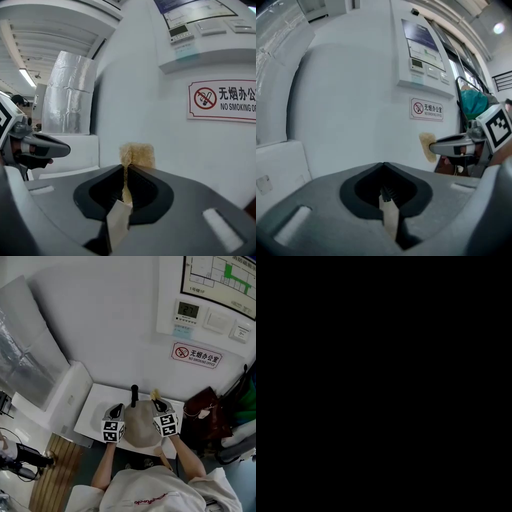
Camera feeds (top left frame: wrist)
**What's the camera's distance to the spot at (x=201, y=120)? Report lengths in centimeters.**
roughly 17 cm

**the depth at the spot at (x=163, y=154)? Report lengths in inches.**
roughly 10 in

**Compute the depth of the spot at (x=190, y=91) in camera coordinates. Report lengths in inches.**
roughly 7 in

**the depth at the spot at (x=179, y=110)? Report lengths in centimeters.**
roughly 22 cm

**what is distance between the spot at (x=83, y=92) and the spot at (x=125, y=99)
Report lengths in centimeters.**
roughly 40 cm

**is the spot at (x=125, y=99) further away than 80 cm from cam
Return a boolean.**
false

